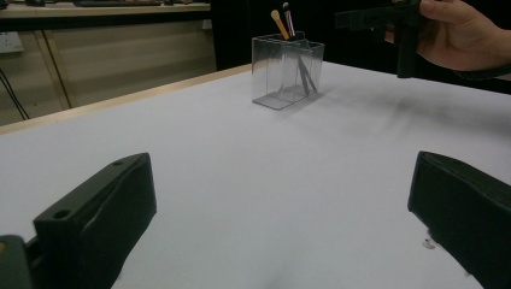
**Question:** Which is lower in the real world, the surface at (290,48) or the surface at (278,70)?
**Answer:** The surface at (278,70)

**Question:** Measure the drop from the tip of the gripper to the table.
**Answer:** 101 mm

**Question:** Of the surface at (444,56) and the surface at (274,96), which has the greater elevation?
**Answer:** The surface at (444,56)

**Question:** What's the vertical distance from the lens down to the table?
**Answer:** 167 mm

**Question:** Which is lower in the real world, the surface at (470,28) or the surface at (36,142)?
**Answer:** The surface at (36,142)

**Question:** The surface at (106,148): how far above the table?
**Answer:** 0 mm

